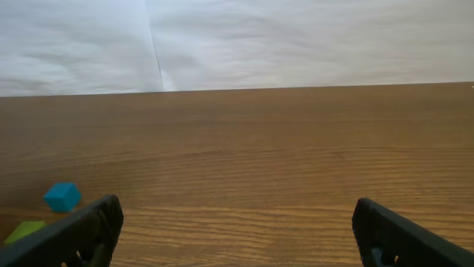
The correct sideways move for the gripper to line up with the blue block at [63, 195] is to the left.
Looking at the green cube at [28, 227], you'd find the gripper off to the right in this shot.
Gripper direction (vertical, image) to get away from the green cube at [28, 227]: up.
